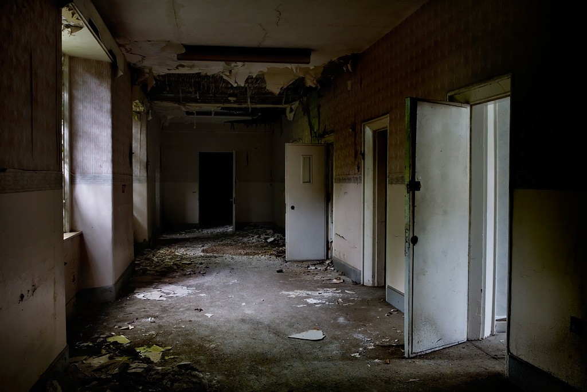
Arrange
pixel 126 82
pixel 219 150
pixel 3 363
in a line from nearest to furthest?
1. pixel 3 363
2. pixel 126 82
3. pixel 219 150

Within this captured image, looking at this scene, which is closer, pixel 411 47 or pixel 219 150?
pixel 411 47

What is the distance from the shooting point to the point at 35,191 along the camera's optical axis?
2.26 meters

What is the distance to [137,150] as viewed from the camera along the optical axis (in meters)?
6.99

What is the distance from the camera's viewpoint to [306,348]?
9.92ft

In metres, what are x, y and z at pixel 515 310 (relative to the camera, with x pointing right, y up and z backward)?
(1.38, -0.72, -2.45)

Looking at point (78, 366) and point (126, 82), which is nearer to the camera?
point (78, 366)

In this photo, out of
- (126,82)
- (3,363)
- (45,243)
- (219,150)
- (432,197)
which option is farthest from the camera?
(219,150)

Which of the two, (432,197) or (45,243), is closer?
(45,243)

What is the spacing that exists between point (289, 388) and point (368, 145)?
3063 mm

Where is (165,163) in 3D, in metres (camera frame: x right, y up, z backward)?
(-3.28, 0.84, -10.08)

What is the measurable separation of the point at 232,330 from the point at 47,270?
5.01 ft

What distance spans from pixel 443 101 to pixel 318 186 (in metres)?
3.50

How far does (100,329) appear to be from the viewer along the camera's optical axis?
3330mm

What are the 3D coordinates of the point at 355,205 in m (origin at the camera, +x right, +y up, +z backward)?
(0.80, -0.12, -5.03)

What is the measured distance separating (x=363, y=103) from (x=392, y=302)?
7.68 feet

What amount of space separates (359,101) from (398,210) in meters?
1.61

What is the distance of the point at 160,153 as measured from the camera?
9969mm

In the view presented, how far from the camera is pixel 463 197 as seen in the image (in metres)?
2.99

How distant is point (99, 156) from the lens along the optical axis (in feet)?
13.3

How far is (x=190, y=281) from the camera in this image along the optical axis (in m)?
4.97

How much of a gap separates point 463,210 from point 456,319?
0.84 meters

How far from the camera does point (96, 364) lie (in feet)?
8.79
